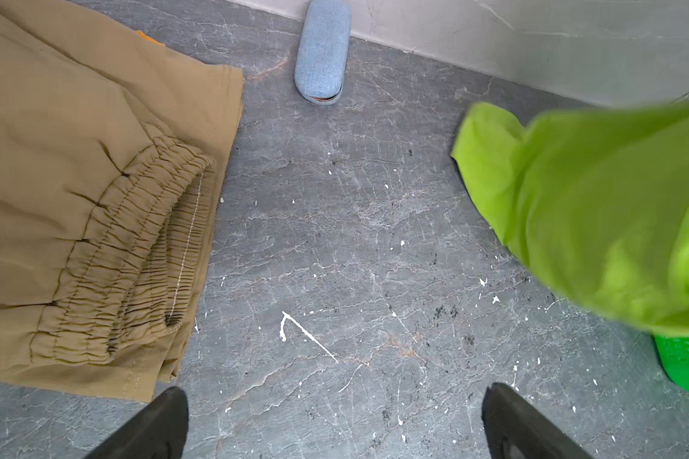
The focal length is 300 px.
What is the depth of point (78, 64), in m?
0.234
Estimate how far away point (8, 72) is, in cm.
19.5
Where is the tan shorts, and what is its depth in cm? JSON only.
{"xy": [44, 189], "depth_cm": 19.6}
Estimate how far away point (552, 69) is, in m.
0.529
